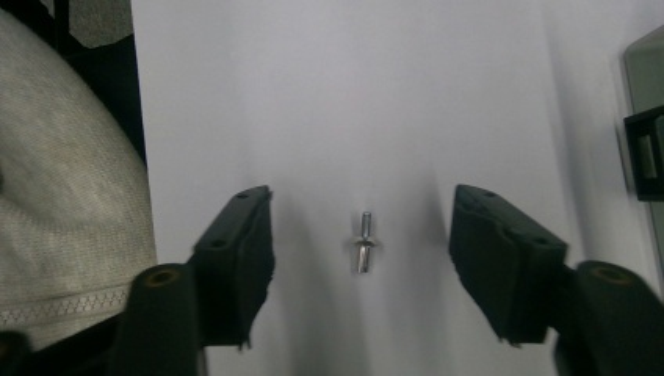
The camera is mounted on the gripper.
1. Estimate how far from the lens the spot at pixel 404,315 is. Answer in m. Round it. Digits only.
0.11
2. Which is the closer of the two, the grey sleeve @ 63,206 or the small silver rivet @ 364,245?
small silver rivet
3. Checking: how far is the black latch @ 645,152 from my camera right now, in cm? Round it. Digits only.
10
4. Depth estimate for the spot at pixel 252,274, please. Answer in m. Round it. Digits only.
0.07
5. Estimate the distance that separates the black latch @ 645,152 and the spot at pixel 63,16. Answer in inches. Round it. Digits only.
18
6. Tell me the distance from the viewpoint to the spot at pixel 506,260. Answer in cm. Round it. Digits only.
7
